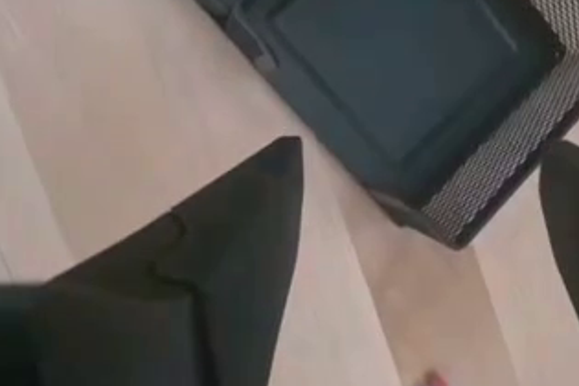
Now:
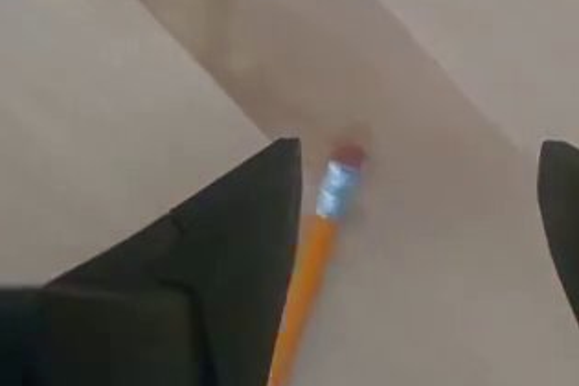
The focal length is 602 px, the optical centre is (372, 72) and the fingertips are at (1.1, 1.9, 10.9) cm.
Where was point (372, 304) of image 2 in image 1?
out of view
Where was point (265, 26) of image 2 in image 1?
[418, 278]
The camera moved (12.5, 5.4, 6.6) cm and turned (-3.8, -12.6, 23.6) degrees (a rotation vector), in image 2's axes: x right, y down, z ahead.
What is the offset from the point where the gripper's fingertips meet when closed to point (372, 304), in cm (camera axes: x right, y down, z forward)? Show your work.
Same point in image 1: out of view, so can't triangulate
Depth ≈ 15.9 cm
Right of the camera = (x − centre x) × depth / focal length = (372 − 372) × 15.9 / 602 = 0.0 cm
Down from the camera = (y − centre y) × depth / focal length = (304 − 72) × 15.9 / 602 = 6.1 cm
Offset = (right, down, depth) − fingertips = (0.0, 6.1, 15.9) − (1.1, 1.9, 10.9) = (-1.1, 4.2, 5.0) cm
Between the fingers? no
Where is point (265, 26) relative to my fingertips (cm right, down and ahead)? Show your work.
Same point in image 1: (418, 278)
Lens distortion: small
With the camera's turn undone = (418, 278) rotated by (3.8, 12.6, -23.6) degrees = (625, 181)
Disparity in x = 625 − 265 = 360 px
Pixels from centre = 625 − 372 = 253 px
Depth = (focal length × move right − pixels from centre × move ahead) / disparity = (602 × 12.5 − 253 × 6.6) / 360 = (7525 − 1669.8) / 360 = 5855.2 / 360 = 16.3 cm
Right of the camera = (x − centre x) × depth / focal length = (265 − 372) × 16.3 / 602 = -2.9 cm
Down from the camera = (y − centre y) × depth / focal length = (26 − 72) × 16.3 / 602 = -1.2 cm
Offset = (right, down, depth) − fingertips = (-2.9, -1.2, 16.3) − (1.1, 1.9, 10.9) = (-4.0, -3.1, 5.4) cm
Between the fingers? no
